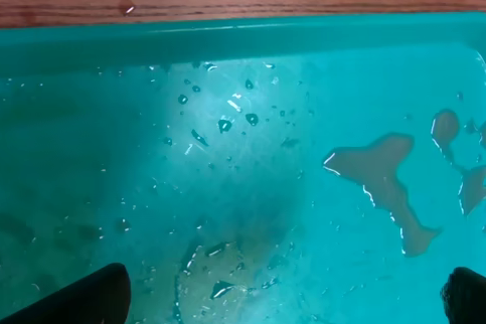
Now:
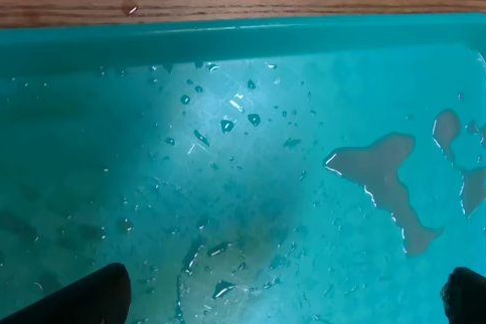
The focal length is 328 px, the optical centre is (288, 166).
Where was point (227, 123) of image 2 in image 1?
[225, 123]
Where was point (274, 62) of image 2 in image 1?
[271, 62]
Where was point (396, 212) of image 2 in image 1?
[395, 212]
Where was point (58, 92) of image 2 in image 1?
[55, 92]
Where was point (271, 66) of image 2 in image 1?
[269, 66]
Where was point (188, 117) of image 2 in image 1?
[186, 117]
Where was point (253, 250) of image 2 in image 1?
[251, 250]
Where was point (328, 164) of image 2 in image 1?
[326, 164]
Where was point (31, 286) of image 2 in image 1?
[29, 287]
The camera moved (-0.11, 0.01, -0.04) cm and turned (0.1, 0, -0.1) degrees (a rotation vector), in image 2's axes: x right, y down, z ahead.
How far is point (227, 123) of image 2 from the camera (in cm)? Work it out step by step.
Same point in image 1: (225, 123)
Lens distortion: small
Corrected for the turn = (225, 123) rotated by (-0.1, 0, 0.1) degrees = (225, 123)
Parallax in x = 225 - 227 = -2 px, too small to triangulate
Estimated depth ≈ 17.1 cm
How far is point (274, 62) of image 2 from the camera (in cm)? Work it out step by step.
Same point in image 1: (271, 62)
Lens distortion: small
Corrected for the turn = (271, 62) rotated by (-0.1, 0, 0.1) degrees = (271, 63)
Parallax in x = 271 - 274 = -3 px, too small to triangulate
Estimated depth ≈ 17.5 cm
